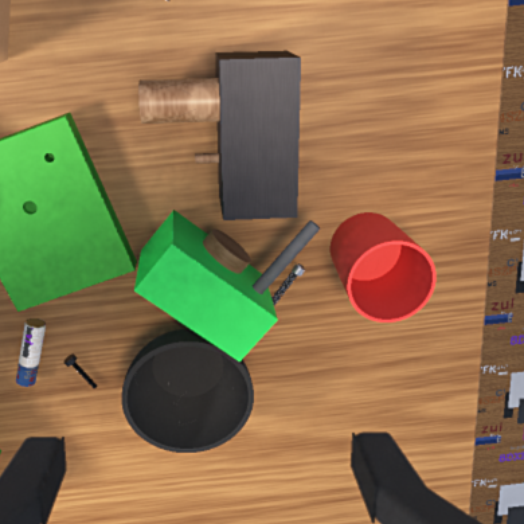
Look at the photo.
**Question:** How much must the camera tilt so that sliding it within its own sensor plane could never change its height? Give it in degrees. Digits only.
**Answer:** 24

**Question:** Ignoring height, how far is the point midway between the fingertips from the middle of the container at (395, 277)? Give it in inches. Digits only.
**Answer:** 5.2

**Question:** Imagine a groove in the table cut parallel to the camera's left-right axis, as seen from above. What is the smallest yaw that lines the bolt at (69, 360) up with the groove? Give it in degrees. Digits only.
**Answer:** 57

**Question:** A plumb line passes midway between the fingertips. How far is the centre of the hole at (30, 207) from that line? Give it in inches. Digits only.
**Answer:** 4.3

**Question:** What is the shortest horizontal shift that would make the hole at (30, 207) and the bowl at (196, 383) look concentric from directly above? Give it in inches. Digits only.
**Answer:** 6.5

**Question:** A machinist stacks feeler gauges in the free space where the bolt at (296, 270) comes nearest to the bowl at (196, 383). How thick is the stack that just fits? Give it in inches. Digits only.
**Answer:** 1.5

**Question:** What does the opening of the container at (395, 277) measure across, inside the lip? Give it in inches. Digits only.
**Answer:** 2.0

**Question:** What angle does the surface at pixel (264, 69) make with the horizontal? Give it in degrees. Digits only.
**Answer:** 0

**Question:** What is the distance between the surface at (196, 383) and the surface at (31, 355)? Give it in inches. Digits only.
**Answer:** 4.8

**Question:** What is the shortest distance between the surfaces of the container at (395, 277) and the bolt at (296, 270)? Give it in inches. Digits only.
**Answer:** 0.8

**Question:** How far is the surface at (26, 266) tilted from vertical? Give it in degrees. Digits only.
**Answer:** 90

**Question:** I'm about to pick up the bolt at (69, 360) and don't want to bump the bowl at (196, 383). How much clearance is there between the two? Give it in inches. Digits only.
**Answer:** 1.3

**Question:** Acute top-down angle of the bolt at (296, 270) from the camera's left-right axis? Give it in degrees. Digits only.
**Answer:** 54

